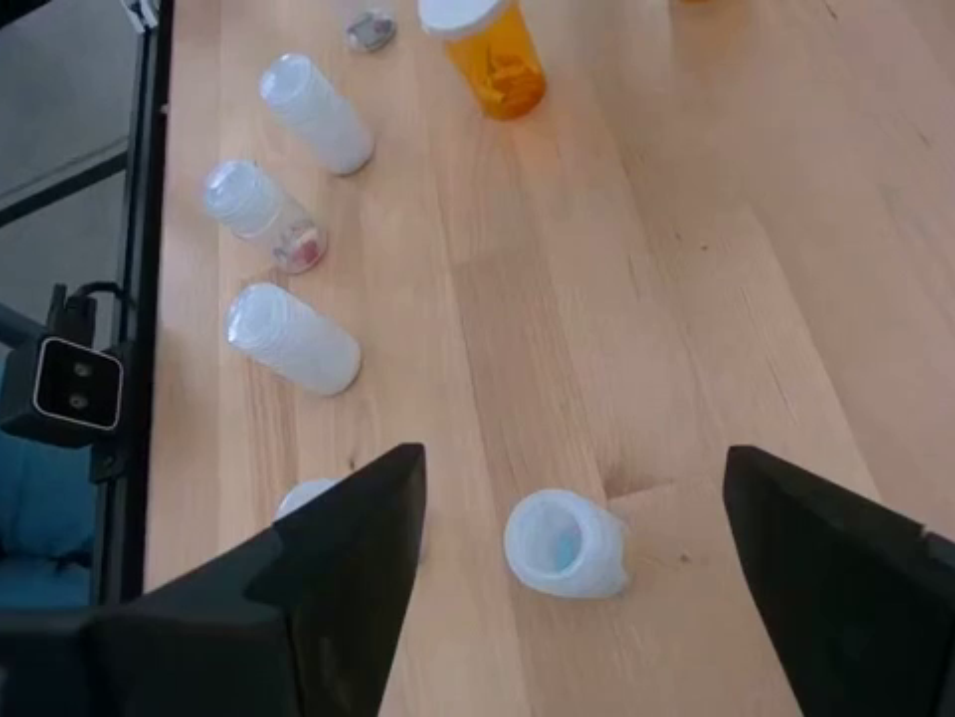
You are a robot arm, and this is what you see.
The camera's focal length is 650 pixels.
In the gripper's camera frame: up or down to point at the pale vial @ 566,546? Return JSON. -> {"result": "down"}
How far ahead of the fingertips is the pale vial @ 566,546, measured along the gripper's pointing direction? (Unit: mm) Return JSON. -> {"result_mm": 71}
